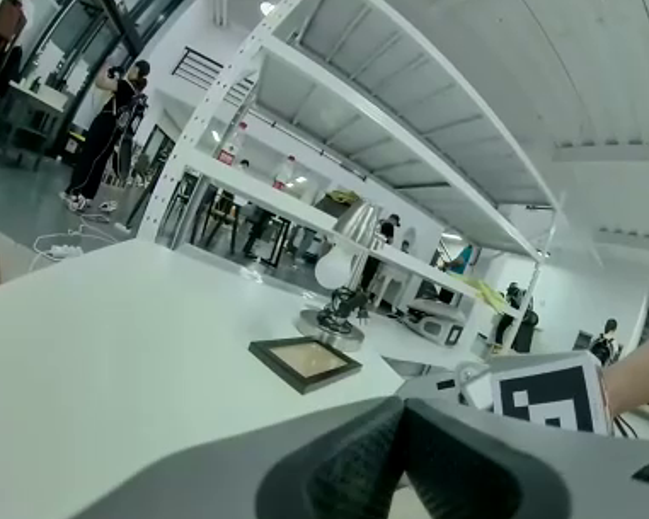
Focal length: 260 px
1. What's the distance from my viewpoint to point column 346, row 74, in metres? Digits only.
1.274
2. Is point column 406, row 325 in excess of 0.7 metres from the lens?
yes
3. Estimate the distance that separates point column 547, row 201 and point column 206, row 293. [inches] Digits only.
76.6
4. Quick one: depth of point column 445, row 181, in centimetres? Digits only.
105.8
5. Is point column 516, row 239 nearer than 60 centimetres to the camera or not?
no
